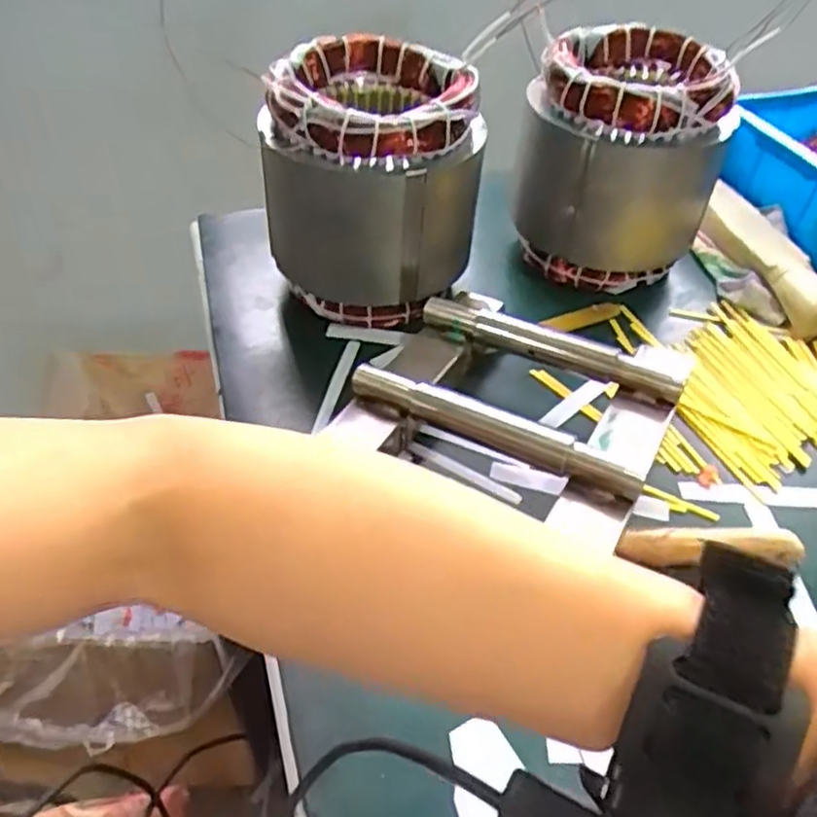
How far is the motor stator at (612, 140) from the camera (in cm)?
58.0
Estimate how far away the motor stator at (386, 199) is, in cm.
53.7
